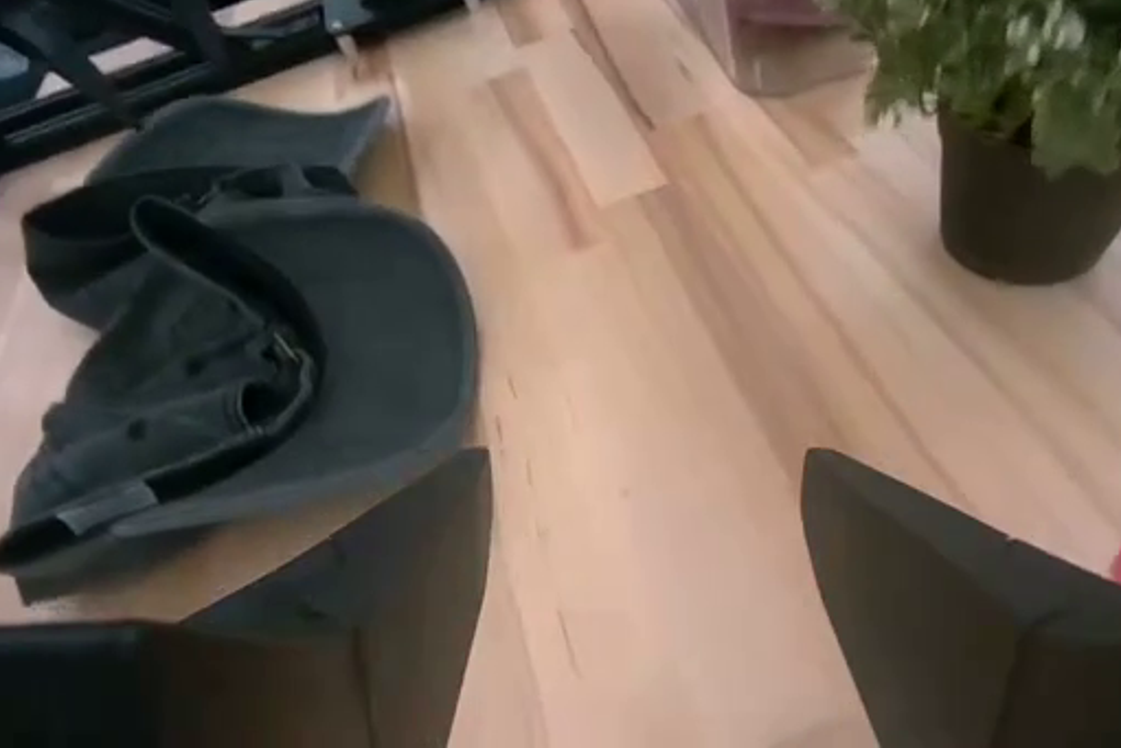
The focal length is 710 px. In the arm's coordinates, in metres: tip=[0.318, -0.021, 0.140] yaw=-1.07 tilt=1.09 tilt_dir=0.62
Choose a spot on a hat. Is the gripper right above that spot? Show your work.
Hat: at (273, 387)
Spot straight below the gripper: (729, 728)
Offset right in the image ~ -0.191 m
Offset up in the image ~ 0.149 m
Image right, in the arm's axes = (cos(yaw), sin(yaw)) = (cos(-1.07), sin(-1.07)) = (0.480, -0.877)
Image up, in the arm's axes = (-sin(yaw), cos(yaw)) = (0.877, 0.480)
Move = offset right * image right + offset up * image up = -0.191 * (0.480, -0.877) + 0.149 * (0.877, 0.480) = (0.039, 0.239) m
New position = tip + move = (0.318, -0.021) + (0.039, 0.239) = (0.357, 0.218) m
Distance to move = sqrt(0.039**2 + 0.239**2) = 0.242 m
Lined up (within 0.02 m)? 0.242 >= 0.02, so no
